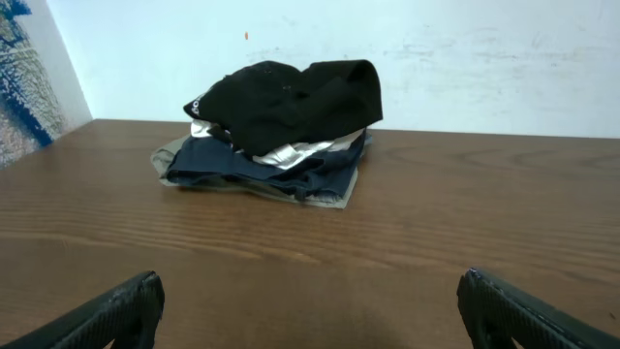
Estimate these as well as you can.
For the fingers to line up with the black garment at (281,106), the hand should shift 37 mm to the left.
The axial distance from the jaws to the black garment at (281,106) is 306 mm.
